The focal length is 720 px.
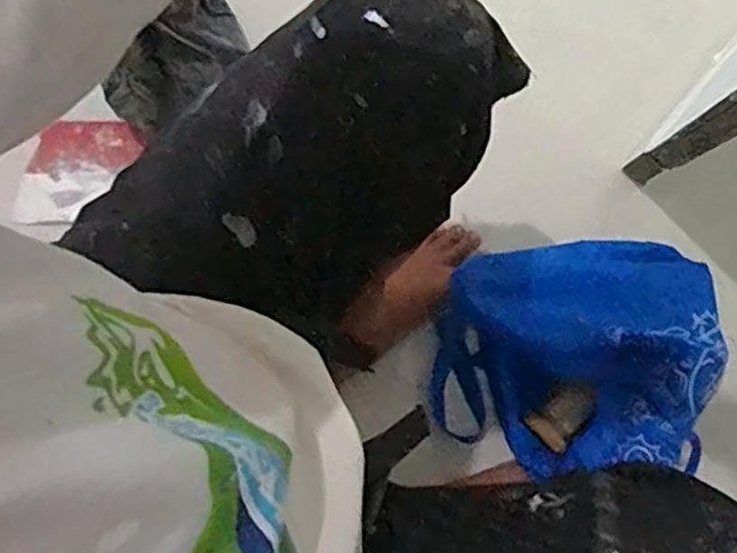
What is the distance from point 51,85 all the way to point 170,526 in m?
0.155

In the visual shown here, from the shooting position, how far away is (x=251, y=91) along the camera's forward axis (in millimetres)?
456

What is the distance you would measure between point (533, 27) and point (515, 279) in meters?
0.389

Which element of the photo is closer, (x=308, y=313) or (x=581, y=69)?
(x=308, y=313)

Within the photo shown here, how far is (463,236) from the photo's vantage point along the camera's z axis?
86.6 cm

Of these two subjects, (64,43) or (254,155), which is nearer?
(64,43)

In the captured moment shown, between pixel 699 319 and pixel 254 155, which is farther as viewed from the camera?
pixel 699 319

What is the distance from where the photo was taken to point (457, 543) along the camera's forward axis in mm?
460

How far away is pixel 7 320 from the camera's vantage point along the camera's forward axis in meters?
0.237

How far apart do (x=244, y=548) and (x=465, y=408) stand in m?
0.548

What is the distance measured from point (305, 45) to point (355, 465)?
0.253 m

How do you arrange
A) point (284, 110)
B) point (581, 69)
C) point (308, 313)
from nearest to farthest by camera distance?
point (284, 110) → point (308, 313) → point (581, 69)

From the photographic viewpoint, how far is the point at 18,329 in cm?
24.2

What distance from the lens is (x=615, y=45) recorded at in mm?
931

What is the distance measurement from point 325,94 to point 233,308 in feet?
0.480

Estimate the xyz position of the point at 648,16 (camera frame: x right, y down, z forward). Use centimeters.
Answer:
(37.6, -34.9, 90.3)

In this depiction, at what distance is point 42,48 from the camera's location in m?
0.209

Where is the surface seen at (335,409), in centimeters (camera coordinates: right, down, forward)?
(-1.8, 8.0, 45.9)

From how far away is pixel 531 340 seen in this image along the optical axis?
0.797 metres

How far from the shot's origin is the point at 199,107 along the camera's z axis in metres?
0.480

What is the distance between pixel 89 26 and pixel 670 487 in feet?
1.332

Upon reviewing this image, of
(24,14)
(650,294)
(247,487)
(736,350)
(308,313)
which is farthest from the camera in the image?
(736,350)

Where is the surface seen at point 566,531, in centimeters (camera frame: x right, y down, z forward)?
(12.0, 15.3, 43.8)
